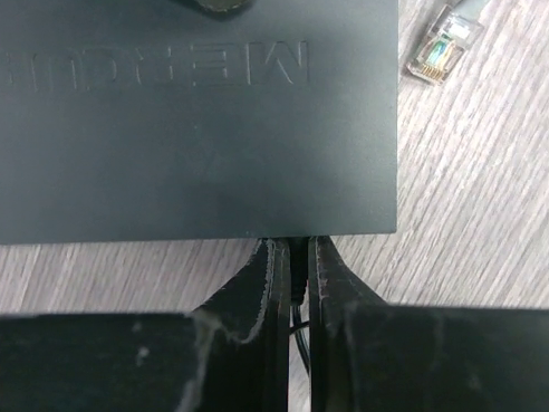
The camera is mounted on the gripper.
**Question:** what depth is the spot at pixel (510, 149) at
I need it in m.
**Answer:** Estimated at 0.141 metres.

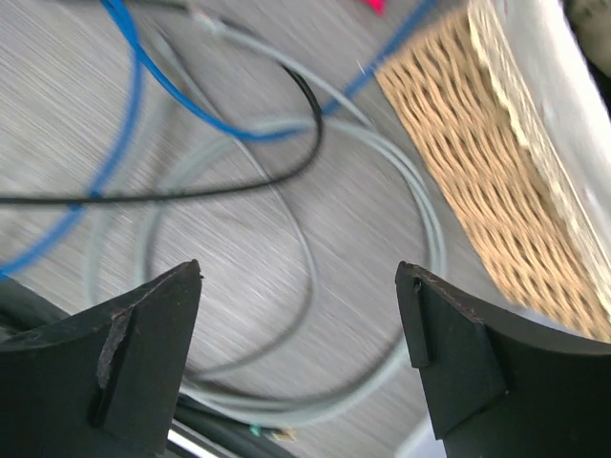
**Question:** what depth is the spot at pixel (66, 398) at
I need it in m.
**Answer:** Estimated at 0.066 metres.

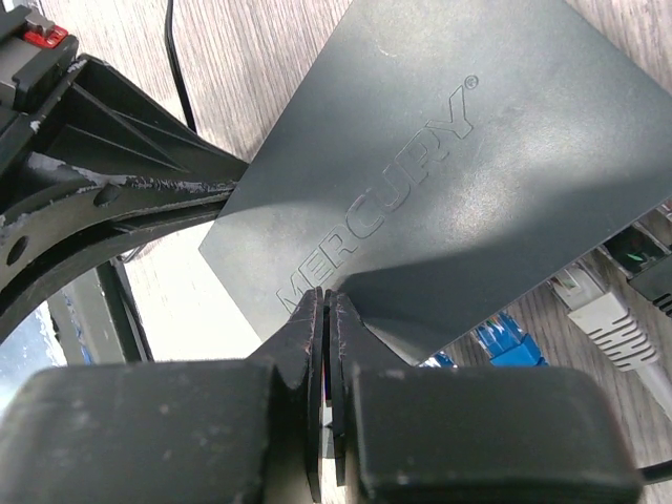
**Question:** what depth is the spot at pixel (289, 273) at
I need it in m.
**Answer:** Estimated at 0.163 metres.

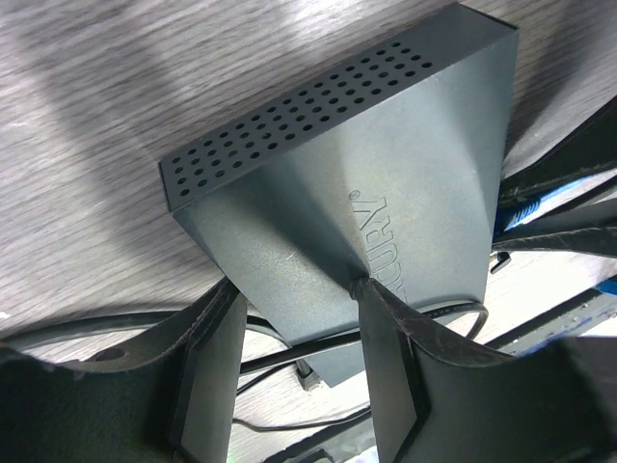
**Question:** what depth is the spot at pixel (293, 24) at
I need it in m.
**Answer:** Estimated at 0.096 metres.

